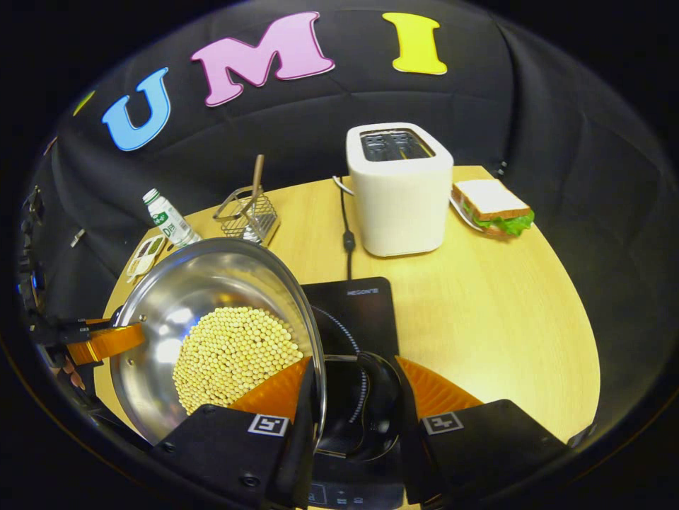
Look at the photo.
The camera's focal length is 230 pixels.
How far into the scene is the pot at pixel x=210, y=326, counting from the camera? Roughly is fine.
0.21 metres
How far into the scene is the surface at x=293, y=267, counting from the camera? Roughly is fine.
0.38 metres
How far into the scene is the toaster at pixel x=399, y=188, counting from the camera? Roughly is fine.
0.24 metres
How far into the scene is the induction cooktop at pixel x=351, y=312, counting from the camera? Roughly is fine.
0.24 metres
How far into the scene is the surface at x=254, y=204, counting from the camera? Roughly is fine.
0.41 metres
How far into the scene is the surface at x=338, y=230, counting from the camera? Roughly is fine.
0.42 metres
